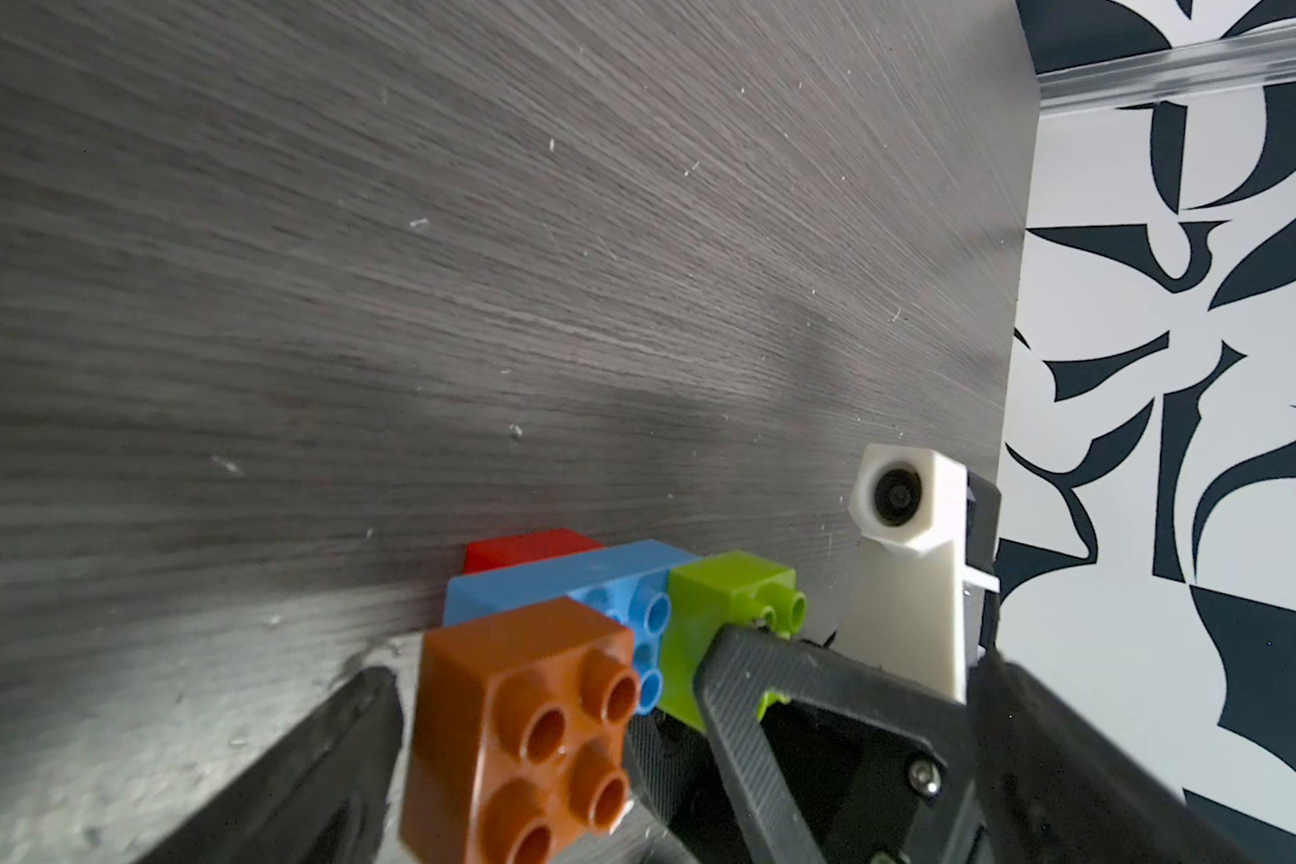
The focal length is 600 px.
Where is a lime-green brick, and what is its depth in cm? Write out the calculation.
Pixel: (730, 588)
Endpoints: (663, 675), (771, 562)
Apparent span = sqrt((771 - 663)^2 + (675 - 562)^2) = 156 px
Actual span: about 3.7 cm
Depth = focal length * actual span / apparent span = 600 * 3.7 / 156 = 14.2 cm
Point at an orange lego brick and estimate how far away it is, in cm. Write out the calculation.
Pixel: (528, 681)
Endpoints: (411, 744), (621, 765)
Apparent span = sqrt((621 - 411)^2 + (765 - 744)^2) = 211 px
Actual span: about 3.3 cm
Depth = focal length * actual span / apparent span = 600 * 3.3 / 211 = 9.4 cm
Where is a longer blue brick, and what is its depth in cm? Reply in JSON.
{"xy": [618, 577], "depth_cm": 13.4}
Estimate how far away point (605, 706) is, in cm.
9.6
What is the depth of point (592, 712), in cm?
9.6
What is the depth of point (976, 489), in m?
0.21
